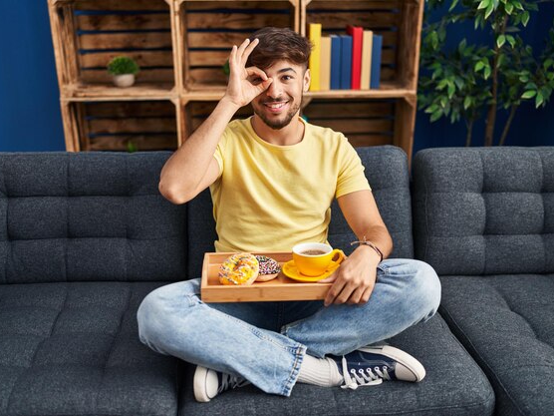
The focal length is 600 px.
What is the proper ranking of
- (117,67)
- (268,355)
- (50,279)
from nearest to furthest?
(268,355)
(50,279)
(117,67)

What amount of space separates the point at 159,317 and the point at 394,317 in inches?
21.4

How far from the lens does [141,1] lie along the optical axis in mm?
3035

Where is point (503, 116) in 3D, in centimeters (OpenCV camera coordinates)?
(125, -51, 335)

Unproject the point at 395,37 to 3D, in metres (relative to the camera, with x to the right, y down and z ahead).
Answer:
(0.63, -0.91, 3.22)

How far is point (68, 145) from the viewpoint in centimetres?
304

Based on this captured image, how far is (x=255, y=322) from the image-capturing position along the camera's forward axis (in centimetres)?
151

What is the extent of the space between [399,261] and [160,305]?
589 mm

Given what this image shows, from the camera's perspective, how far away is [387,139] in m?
3.49

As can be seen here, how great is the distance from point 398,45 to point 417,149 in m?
0.59

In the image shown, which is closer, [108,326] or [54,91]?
[108,326]

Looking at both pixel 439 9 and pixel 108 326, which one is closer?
pixel 108 326

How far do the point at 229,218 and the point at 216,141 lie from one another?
0.81 feet

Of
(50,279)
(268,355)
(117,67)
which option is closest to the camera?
(268,355)

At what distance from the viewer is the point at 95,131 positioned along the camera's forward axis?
3341 millimetres

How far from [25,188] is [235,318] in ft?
2.69

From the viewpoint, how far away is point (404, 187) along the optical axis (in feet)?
6.07

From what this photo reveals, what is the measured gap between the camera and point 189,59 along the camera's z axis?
316cm

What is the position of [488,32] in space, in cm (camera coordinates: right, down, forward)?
(111, -92, 318)

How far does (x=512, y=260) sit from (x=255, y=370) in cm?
96

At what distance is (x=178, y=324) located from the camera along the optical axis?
52.7 inches

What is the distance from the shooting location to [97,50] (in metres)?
3.15

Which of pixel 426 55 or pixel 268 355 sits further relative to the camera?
pixel 426 55
